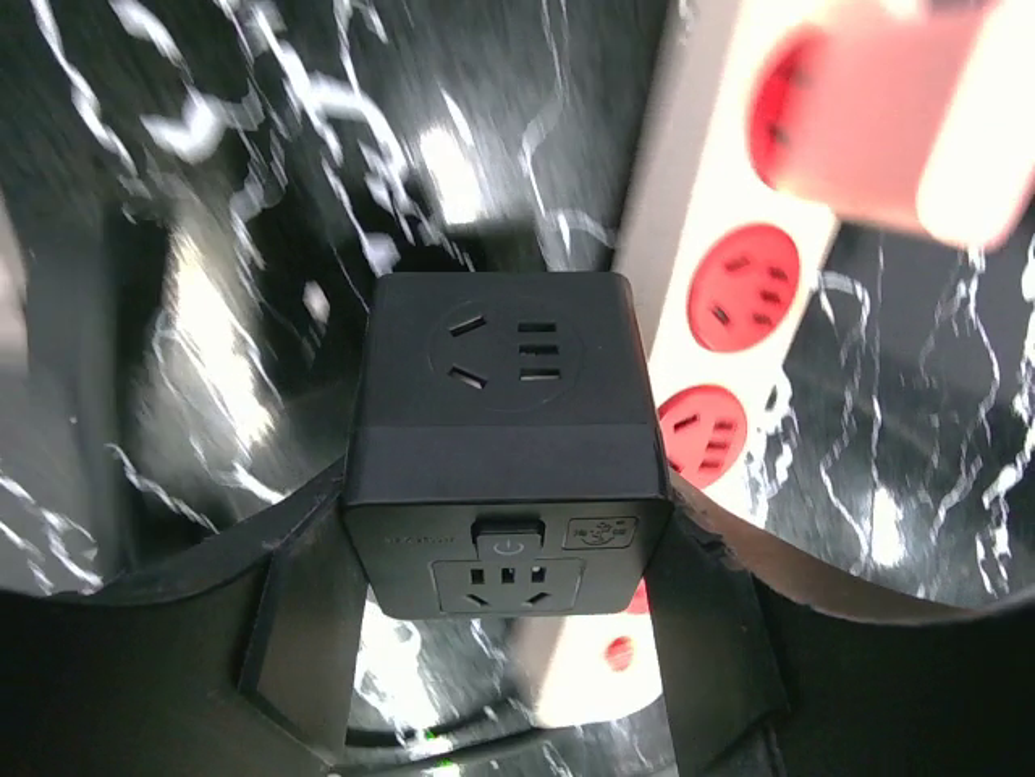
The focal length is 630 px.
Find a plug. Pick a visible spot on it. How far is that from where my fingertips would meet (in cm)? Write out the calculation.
Where the fingertips would meet: at (511, 476), depth: about 14.9 cm
Plug: at (508, 470), depth: about 11.0 cm
Forward = object depth - fingertip depth = 11.0 - 14.9 = -3.9 cm
Right of the fingertips: about 0.0 cm
Down from the fingertips: about -0.6 cm
Distance = sqrt(forward^2 + right^2 + down^2) = sqrt((-3.9)^2 + 0.0^2 + (-0.6)^2) = 3.9 cm
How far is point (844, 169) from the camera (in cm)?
13.4
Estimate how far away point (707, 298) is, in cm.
16.4
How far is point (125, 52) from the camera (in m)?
0.13
